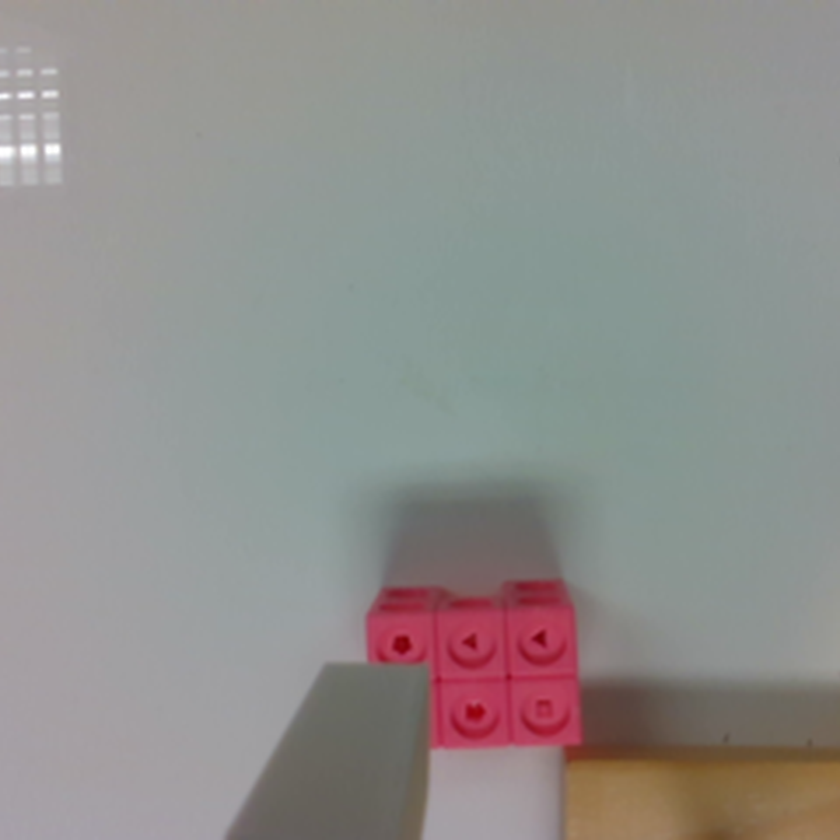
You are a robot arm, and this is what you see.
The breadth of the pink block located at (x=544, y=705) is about 2 cm.
